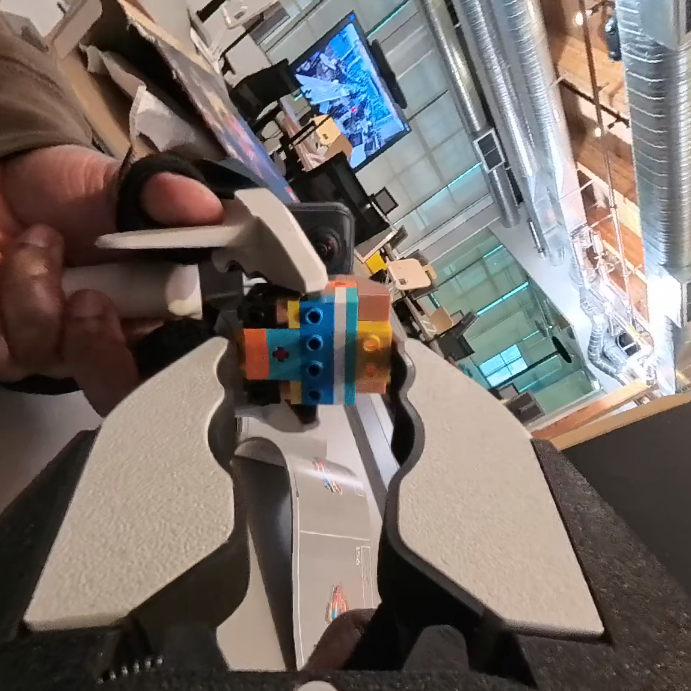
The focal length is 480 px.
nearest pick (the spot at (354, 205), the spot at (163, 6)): the spot at (163, 6)
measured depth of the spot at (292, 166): 3.7 meters
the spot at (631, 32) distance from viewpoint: 2.9 meters
